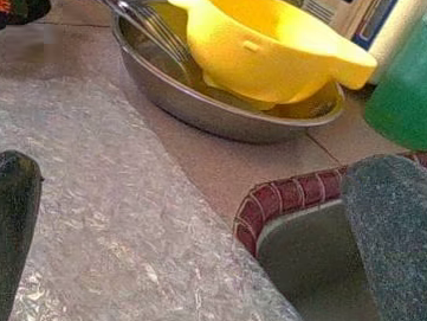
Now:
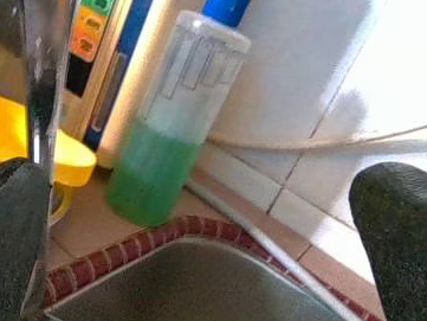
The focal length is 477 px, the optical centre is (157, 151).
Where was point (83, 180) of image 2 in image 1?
[360, 82]
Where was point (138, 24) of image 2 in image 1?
out of view
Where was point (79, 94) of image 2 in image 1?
out of view
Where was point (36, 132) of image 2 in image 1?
moved
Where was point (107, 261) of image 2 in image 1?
hidden
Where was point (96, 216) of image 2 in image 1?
[358, 129]
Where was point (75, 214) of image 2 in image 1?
[336, 124]
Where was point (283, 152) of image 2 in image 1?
out of view
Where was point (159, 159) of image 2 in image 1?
out of view
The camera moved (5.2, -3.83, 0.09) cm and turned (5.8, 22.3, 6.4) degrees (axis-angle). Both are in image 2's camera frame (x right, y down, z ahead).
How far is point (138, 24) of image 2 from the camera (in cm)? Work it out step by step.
Same point in image 1: out of view, so can't triangulate
Estimated depth ≈ 37.1 cm
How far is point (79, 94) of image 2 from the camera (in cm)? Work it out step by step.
Same point in image 1: out of view, so can't triangulate
Estimated depth ≈ 40.7 cm
